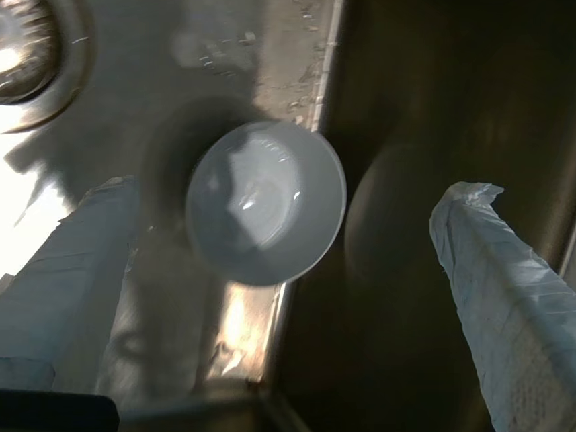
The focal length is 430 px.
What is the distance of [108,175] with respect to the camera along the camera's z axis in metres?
0.301

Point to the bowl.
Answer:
[265,201]

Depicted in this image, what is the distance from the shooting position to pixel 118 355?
33.2cm

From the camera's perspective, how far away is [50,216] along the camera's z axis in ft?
0.941

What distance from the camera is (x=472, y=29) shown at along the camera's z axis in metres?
0.264

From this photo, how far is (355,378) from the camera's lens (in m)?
0.336

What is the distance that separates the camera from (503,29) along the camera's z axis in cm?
24.9

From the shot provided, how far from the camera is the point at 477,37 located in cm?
26.3
